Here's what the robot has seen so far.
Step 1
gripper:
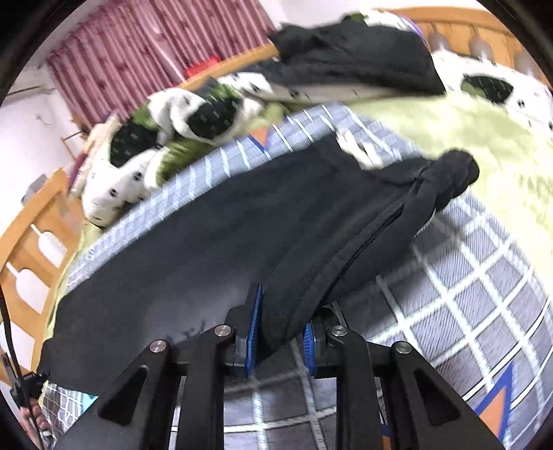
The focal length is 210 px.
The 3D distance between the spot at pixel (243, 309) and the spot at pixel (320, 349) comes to 0.042 meters.
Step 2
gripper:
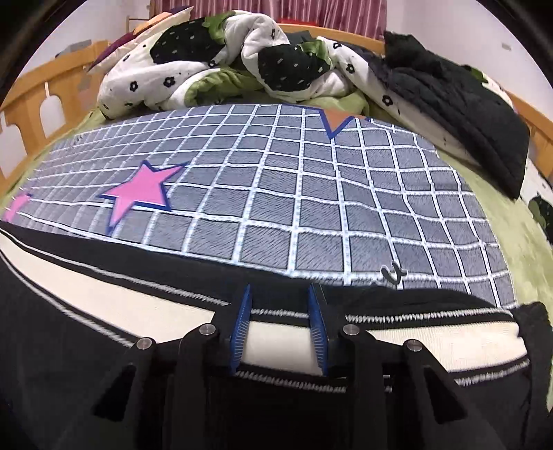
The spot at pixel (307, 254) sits 0.159 meters from the camera.
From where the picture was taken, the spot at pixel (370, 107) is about 0.403 meters away.
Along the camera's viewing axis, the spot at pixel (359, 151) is 0.260 meters out.
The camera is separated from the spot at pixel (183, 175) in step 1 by 0.467 meters.
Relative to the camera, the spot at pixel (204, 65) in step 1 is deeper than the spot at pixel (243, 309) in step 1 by 1.338 meters.
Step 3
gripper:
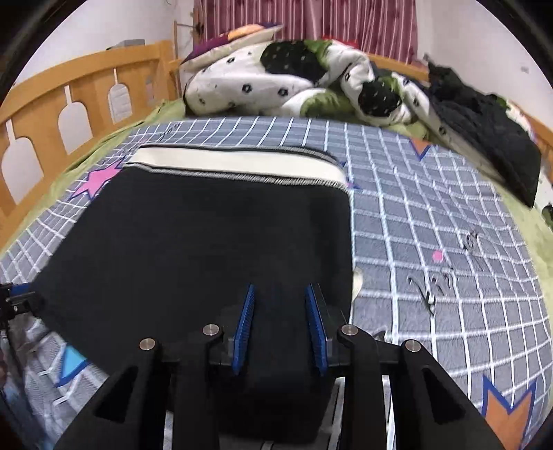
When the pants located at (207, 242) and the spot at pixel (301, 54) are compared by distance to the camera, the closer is the pants located at (207, 242).
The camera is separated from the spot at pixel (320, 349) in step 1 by 0.073 meters.
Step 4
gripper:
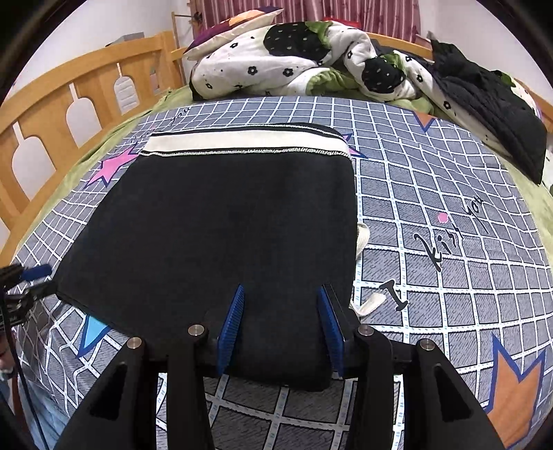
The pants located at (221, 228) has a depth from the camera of 0.162 meters.
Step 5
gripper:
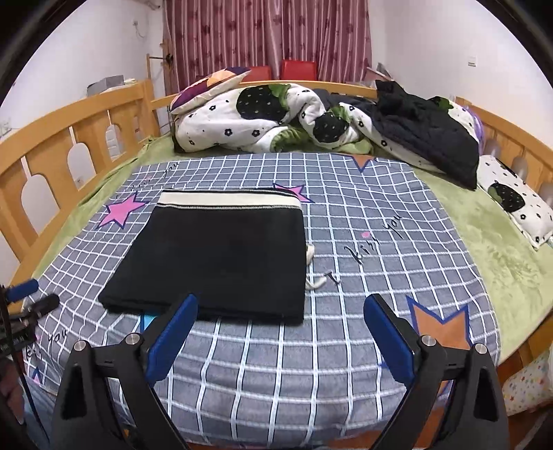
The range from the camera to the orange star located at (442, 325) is 0.235 meters.
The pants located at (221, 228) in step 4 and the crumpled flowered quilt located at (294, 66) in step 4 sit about 0.509 meters from each other.
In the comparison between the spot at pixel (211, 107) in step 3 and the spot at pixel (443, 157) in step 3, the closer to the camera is the spot at pixel (443, 157) in step 3.
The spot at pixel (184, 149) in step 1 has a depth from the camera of 0.510 meters.
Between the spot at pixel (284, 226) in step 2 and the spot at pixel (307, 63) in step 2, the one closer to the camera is the spot at pixel (284, 226) in step 2.
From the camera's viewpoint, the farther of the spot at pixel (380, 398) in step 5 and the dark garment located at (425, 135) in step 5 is the dark garment located at (425, 135) in step 5.
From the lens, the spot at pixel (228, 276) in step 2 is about 0.141 meters away.
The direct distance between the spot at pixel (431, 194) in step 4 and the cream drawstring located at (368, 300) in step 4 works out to 0.192 meters.
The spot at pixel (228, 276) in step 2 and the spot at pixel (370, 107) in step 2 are 0.487 meters apart.
